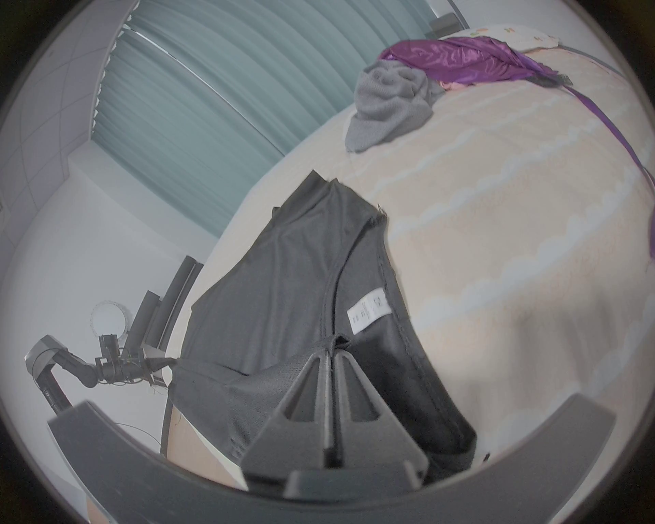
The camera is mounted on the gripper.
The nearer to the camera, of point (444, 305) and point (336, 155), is point (444, 305).
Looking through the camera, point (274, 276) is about 23.6 centimetres away.
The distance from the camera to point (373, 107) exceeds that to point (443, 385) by 15.3 centimetres.
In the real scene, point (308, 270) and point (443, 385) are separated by 15.7 centimetres, point to point.
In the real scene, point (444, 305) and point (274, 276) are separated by 20.1 centimetres, point to point.
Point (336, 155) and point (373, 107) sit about 14.8 centimetres from each other.
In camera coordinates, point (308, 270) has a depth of 19.4 centimetres.
